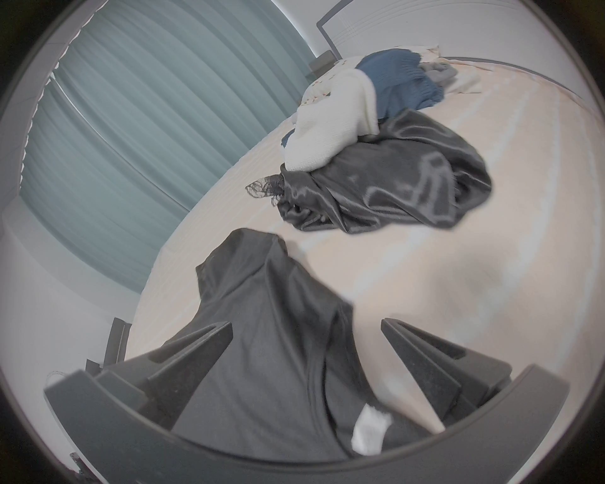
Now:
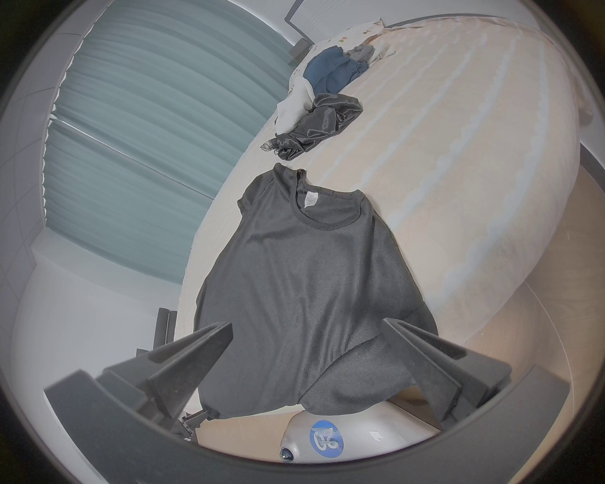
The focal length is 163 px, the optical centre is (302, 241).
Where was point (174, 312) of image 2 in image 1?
[129, 325]
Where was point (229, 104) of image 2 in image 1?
[230, 107]
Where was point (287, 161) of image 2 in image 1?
[299, 231]
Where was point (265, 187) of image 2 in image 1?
[243, 277]
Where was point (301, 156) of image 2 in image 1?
[334, 239]
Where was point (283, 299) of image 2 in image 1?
out of view
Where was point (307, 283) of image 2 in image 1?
out of view
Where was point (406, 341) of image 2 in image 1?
on the gripper
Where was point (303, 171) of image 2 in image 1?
[347, 306]
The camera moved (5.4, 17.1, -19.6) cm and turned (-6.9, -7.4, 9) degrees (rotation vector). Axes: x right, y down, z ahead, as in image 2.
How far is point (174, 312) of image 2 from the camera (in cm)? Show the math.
Same point in image 1: (129, 325)
Lens distortion: too large to triangulate
Depth ~ 186.7 cm
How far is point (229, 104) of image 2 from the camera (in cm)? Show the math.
Same point in image 1: (230, 107)
Lens distortion: too large to triangulate
Depth ~ 111.1 cm
